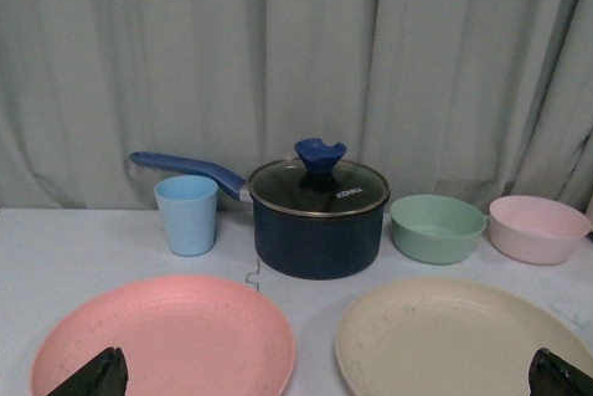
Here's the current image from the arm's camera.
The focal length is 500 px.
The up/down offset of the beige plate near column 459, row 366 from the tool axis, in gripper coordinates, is 24.8 centimeters down.
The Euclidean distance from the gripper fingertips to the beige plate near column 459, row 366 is 39.2 centimeters.
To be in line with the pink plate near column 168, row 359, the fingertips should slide 10.6 centimeters to the left.
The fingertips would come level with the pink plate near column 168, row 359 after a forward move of 27.1 centimeters.
